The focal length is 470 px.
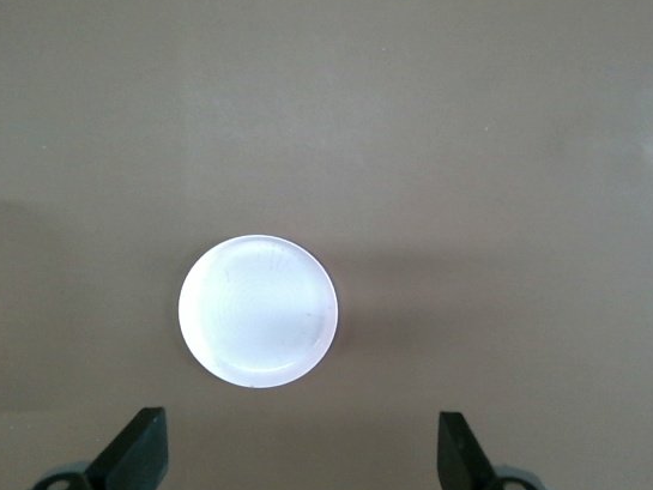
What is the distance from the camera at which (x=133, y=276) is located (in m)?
0.55

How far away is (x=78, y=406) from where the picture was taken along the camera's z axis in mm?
570

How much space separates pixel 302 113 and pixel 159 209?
0.651ft

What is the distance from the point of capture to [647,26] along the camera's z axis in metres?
0.53

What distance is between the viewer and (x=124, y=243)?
21.50 inches

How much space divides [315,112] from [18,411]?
513 mm

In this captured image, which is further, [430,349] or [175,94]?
[430,349]

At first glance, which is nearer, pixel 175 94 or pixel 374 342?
pixel 175 94

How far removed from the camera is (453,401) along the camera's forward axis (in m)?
0.58

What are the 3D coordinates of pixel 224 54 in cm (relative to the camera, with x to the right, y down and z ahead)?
(-11.3, -21.2, 52.1)

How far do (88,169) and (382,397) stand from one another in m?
0.44

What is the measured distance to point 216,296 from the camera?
55.3cm

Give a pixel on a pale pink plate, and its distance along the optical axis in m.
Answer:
(259, 312), 0.557 m

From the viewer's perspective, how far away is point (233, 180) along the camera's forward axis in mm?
540

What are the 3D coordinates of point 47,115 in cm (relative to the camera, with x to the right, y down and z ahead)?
(-31.3, -14.5, 52.6)

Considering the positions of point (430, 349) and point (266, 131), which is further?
point (430, 349)

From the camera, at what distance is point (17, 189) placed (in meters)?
0.54

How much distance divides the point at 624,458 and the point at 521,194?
382 mm
